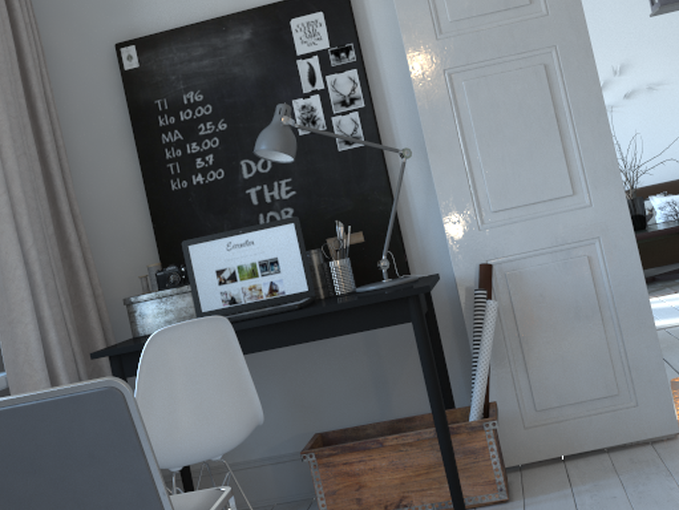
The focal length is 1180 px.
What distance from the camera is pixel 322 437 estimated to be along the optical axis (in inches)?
170

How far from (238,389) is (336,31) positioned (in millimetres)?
1647

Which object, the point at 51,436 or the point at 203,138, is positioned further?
the point at 203,138

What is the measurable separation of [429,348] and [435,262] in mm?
769

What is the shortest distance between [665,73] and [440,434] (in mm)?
8175

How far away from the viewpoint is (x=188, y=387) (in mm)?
3375

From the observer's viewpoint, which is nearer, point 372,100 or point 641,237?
point 372,100

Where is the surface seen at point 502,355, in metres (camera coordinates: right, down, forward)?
(0.59, 0.36, 4.37)

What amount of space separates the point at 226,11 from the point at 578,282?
170 cm

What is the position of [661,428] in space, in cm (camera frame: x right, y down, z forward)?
(115, 62, 439)

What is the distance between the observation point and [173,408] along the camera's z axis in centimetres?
336

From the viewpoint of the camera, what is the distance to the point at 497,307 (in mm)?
4145

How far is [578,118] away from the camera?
14.3 ft

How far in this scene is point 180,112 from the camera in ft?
15.1

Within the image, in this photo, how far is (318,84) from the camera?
14.8 feet

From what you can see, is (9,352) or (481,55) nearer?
(9,352)

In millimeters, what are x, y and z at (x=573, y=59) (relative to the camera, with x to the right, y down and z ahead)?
(852, -718, 4368)

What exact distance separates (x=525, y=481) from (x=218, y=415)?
130 centimetres

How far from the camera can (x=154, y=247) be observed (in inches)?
185

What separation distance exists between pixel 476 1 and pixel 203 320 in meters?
1.75

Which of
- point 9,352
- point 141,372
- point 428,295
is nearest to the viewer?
point 141,372

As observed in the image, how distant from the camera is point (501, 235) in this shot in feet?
14.3

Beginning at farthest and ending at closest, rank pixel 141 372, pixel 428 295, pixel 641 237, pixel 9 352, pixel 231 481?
pixel 641 237
pixel 231 481
pixel 428 295
pixel 9 352
pixel 141 372
